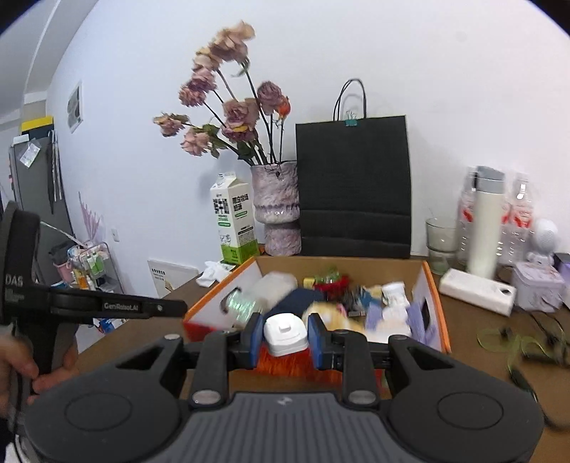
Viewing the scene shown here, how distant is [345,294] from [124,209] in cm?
131.4

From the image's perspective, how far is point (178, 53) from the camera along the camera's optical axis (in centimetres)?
71.1

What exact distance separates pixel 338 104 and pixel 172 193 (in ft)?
2.401

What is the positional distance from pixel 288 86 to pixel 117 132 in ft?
3.312

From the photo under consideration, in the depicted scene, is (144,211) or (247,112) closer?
(247,112)

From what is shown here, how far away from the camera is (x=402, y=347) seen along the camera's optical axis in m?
0.082

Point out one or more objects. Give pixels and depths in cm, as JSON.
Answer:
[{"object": "open orange-and-white cardboard box", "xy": [436, 303], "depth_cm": 29.1}, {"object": "black paper bag", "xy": [355, 185], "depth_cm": 52.3}, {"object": "power bank", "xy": [477, 290], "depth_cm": 36.7}, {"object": "milk carton", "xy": [235, 223], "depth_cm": 63.2}, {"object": "white thermos", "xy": [486, 221], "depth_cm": 37.6}]

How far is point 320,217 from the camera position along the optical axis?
0.585m

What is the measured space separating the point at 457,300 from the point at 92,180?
1.965 m

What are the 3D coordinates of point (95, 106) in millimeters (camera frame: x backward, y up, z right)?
(-1097, 915, -1162)

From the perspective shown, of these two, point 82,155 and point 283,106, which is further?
point 82,155

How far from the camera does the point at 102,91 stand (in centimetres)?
101.9

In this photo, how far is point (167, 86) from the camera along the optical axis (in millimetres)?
791

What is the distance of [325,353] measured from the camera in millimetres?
94

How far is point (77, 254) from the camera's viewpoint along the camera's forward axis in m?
1.381

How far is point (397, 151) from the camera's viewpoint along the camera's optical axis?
45.0cm

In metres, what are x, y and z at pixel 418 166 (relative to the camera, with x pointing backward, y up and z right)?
(-0.532, 0.207, 0.304)

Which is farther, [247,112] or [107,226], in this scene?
[107,226]
